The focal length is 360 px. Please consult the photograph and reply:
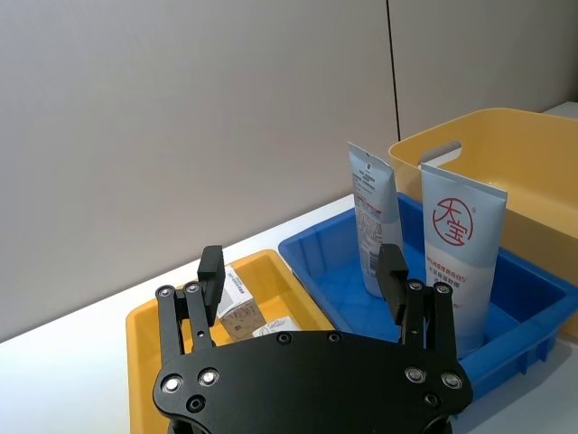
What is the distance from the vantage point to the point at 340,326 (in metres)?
0.308

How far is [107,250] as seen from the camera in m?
0.486

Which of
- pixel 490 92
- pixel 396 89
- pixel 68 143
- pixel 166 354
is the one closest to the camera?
pixel 166 354

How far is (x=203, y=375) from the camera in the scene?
0.355ft

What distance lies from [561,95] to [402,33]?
506 mm

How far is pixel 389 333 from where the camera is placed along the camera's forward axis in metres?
0.372

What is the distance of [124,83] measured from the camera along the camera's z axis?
1.358 feet

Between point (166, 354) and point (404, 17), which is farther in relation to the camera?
point (404, 17)

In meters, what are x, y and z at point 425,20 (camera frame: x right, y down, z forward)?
(0.213, -0.305, 0.545)

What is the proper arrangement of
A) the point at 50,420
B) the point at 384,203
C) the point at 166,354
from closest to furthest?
the point at 166,354 < the point at 384,203 < the point at 50,420

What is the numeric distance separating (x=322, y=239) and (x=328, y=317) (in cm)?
13.5

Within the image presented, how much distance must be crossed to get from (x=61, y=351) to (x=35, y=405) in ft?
0.226

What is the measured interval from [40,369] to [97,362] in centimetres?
7.2

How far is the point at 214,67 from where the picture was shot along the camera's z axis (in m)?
0.453

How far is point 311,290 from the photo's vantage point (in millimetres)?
356

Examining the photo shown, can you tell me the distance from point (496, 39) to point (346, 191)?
15.12 inches

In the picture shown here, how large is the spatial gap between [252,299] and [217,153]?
262 mm

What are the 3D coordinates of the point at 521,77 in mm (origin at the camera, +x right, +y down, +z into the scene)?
(470, -282, 709)

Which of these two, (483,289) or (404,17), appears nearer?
(483,289)

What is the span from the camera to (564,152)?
0.454 meters

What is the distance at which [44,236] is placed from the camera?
0.441 meters

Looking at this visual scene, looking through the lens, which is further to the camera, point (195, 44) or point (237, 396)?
point (195, 44)

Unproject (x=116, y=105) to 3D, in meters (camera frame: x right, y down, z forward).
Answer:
(-0.205, -0.133, 0.419)
